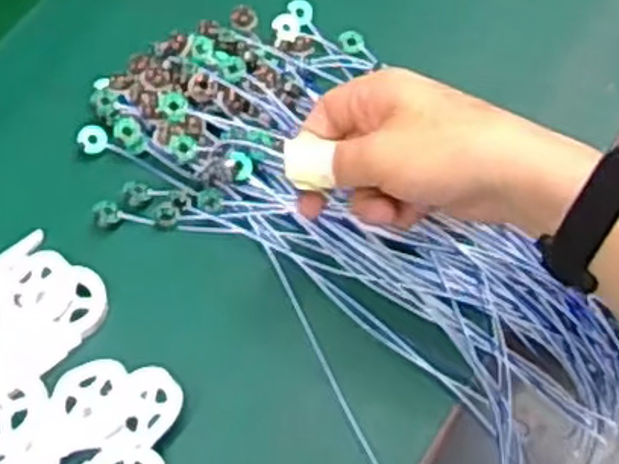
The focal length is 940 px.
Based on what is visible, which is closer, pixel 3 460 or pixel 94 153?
pixel 3 460

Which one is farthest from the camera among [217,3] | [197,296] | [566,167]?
[217,3]

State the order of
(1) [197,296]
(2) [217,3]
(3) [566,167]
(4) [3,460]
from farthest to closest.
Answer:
(2) [217,3] → (1) [197,296] → (4) [3,460] → (3) [566,167]

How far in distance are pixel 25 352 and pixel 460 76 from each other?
0.335 m

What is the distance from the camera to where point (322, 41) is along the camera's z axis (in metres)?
0.636

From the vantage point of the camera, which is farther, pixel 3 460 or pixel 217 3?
pixel 217 3

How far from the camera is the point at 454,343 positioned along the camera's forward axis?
53.8cm

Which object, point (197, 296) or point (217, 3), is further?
point (217, 3)

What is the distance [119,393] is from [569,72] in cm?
36.9

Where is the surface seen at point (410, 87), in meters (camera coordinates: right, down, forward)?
(0.049, -0.071, 0.457)

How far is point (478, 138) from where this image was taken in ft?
1.391

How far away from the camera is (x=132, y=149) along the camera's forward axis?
0.596m

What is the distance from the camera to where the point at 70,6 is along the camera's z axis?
2.079ft

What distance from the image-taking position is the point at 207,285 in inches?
22.33

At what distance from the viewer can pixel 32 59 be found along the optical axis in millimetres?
619

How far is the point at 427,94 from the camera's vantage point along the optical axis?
1.477ft

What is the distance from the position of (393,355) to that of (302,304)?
0.061 metres

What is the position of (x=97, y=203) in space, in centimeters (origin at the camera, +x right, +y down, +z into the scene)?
(-12.9, -1.7, 58.3)

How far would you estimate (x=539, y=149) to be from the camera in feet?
1.377

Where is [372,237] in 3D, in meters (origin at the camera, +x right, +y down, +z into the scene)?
(0.038, 0.003, 0.564)

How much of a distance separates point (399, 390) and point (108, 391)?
0.161m

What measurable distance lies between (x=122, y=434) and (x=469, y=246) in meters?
0.224

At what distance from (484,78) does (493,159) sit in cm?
23.8
